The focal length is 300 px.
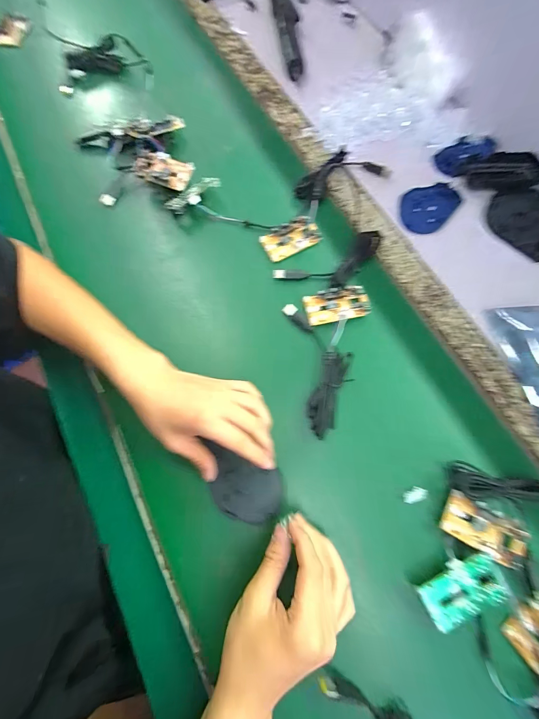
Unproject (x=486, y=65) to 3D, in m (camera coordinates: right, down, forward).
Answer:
(0.334, -0.452, 0.455)

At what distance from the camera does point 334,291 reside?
39.1 cm

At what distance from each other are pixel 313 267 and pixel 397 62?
0.436 meters

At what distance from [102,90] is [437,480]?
0.855 meters

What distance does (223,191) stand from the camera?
50.8 centimetres

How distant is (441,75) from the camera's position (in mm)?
472

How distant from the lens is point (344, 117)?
19.29 inches

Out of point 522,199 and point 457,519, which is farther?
point 522,199

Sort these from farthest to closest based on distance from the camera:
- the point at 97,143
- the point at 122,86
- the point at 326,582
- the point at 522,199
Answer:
the point at 122,86, the point at 97,143, the point at 522,199, the point at 326,582

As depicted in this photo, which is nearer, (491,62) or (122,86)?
(491,62)

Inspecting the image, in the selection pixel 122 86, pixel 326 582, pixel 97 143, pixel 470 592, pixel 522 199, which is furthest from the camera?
pixel 122 86

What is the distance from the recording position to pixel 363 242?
0.416 metres

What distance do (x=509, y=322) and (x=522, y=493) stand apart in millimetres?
203

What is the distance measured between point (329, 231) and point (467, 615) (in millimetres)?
467

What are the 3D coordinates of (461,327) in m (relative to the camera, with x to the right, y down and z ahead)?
(0.250, -0.042, 0.386)

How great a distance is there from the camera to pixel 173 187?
0.436 metres

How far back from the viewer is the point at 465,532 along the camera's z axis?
30.4cm

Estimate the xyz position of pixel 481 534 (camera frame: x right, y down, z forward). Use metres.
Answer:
(0.217, 0.179, 0.304)

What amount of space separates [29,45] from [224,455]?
0.903 meters

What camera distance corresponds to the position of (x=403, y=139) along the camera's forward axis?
488 mm

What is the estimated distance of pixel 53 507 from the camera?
27.9 cm

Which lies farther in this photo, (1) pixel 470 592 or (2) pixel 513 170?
(2) pixel 513 170
